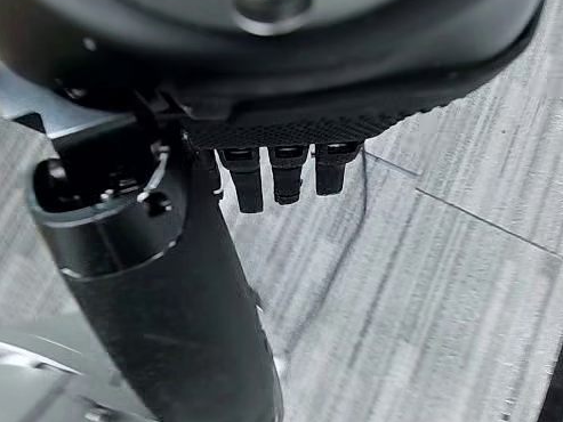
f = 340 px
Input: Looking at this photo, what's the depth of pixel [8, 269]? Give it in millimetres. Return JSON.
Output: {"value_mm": 462}
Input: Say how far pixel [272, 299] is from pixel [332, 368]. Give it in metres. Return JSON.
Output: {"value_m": 0.135}
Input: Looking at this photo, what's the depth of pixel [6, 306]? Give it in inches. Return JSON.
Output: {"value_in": 17.8}
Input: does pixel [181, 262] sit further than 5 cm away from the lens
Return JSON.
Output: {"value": true}
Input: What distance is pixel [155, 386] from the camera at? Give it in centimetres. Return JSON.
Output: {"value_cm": 8.2}
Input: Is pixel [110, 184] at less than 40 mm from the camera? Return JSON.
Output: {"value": false}
